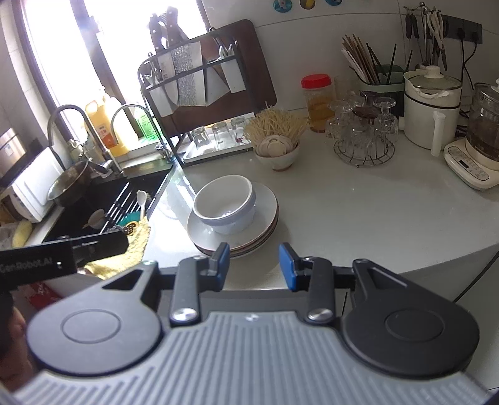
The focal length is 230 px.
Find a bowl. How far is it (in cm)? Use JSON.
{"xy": [224, 204], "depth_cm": 48.5}
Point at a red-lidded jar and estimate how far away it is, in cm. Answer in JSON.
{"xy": [317, 88], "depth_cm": 60.8}
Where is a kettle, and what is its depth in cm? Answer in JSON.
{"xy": [432, 96], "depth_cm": 39.2}
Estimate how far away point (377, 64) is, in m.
0.553
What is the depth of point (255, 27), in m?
0.582
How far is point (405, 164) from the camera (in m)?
0.482
